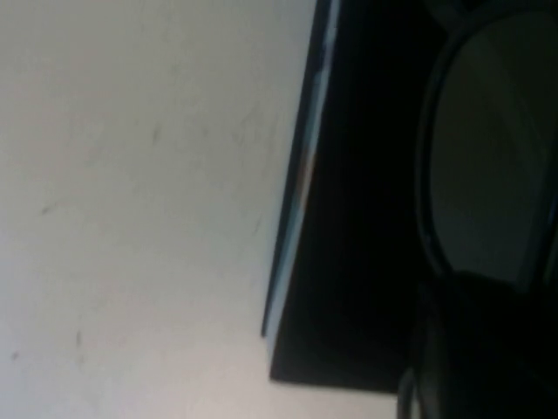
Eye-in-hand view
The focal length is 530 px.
**Question:** Depth of pixel 264,71 from the viewer?
**Answer:** Approximately 18.8cm.

**Question:** How far is it from pixel 101,98 over to pixel 264,71?
**Answer:** Looks like 5.8cm.

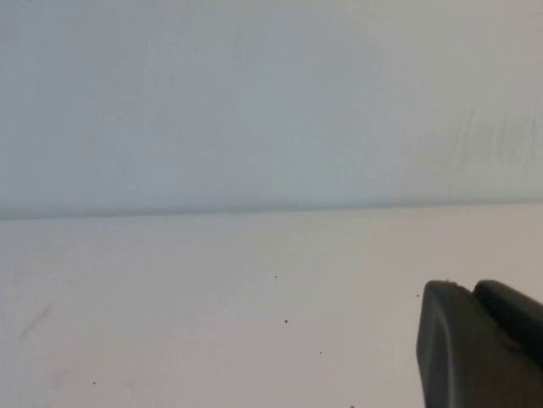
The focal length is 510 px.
**Question:** Depth of pixel 446,121 from the viewer?
**Answer:** Approximately 71.5cm.

**Question:** How far is it from pixel 260,367 over to pixel 224,94?
**Answer:** Looks like 39.1cm.

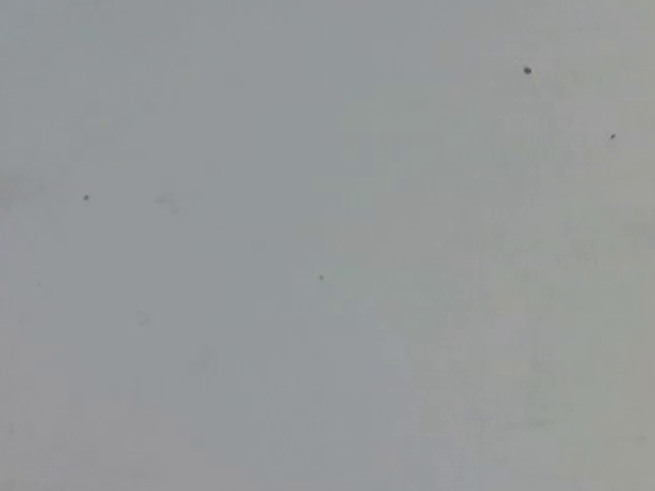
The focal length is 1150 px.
**Question:** Depth of pixel 290,29 from the viewer?
**Answer:** Approximately 42.0cm.

**Question:** How far is it from pixel 532,111 over to pixel 355,181?
**Answer:** Looks like 6.4cm.

